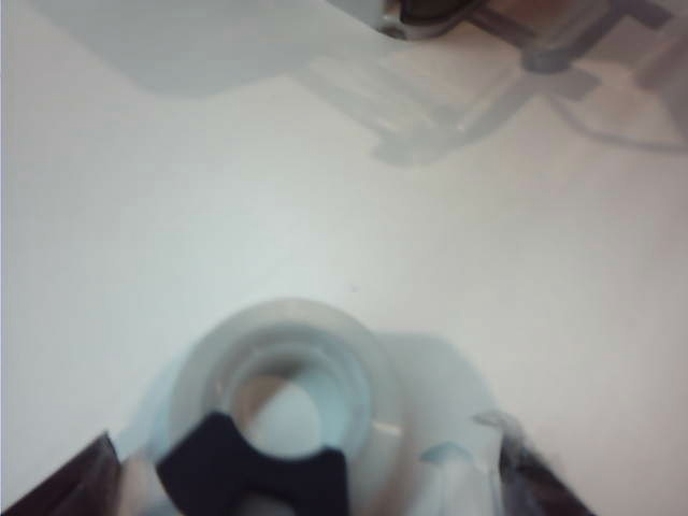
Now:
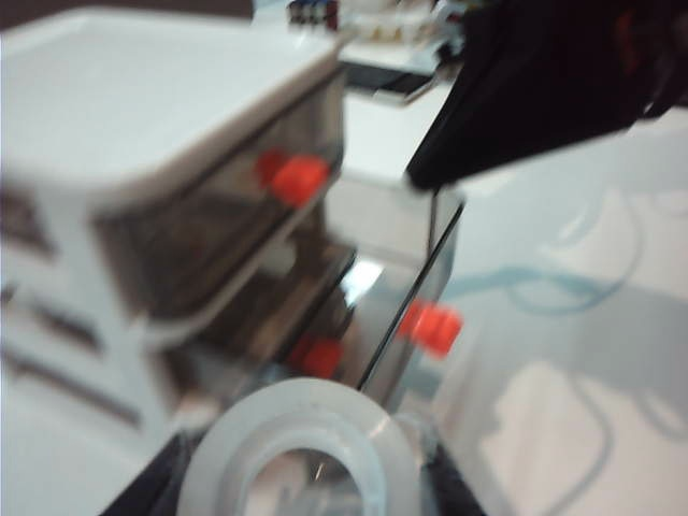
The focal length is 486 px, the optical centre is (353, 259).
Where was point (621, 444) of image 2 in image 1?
out of view
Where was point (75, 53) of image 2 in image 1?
out of view
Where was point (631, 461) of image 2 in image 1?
out of view
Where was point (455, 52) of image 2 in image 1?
out of view
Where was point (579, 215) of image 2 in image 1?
out of view
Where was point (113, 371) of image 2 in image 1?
out of view
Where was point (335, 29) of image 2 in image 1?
out of view
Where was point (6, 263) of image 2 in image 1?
out of view
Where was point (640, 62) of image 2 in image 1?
out of view
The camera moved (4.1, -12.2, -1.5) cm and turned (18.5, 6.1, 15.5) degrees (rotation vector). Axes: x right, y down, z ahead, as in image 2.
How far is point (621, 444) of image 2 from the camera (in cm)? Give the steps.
Match in image 1: out of view, so can't triangulate
Depth by eye ≈ 23.5 cm
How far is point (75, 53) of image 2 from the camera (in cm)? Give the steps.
Match in image 1: out of view, so can't triangulate
Depth by eye ≈ 21.7 cm
